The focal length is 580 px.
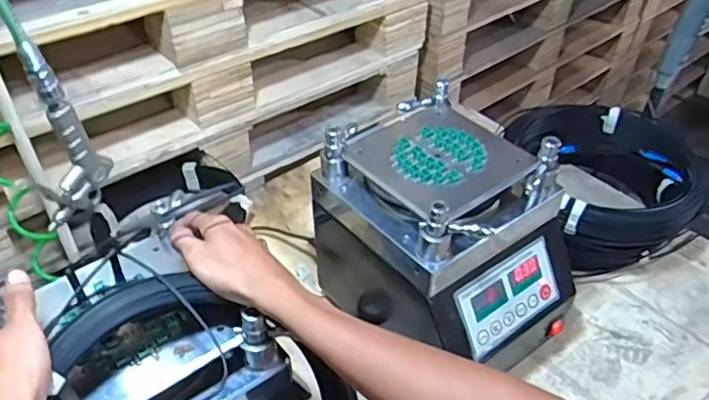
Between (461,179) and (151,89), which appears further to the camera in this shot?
(151,89)

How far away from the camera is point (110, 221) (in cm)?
101.8

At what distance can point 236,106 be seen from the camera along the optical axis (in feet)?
3.592

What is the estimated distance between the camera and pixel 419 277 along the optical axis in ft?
2.049

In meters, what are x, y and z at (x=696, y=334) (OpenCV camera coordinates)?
(0.493, 0.196, 0.830)

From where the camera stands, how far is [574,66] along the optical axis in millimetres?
2062

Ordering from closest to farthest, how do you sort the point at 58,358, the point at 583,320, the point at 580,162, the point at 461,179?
1. the point at 58,358
2. the point at 461,179
3. the point at 583,320
4. the point at 580,162

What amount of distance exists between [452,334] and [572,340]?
27.9 centimetres

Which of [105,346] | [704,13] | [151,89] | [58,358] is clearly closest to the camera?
[58,358]

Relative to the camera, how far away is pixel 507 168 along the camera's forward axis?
70.2cm

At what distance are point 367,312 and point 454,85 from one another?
2.669 ft

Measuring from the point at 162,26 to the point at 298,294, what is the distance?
67.4 cm

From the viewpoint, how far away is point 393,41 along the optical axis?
1.287 meters

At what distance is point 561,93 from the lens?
2123 mm

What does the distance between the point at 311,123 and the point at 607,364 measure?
0.787 m

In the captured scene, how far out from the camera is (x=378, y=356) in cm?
38.7

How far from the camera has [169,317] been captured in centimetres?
50.2

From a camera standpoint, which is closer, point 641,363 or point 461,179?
point 461,179

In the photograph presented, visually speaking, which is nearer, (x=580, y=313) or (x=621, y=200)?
(x=580, y=313)

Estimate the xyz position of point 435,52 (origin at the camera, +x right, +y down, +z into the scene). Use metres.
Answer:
(0.188, -0.339, 1.411)

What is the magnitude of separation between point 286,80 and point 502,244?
65.7 cm

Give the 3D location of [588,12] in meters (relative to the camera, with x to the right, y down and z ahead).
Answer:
(0.697, -0.549, 1.823)

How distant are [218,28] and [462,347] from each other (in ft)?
2.195
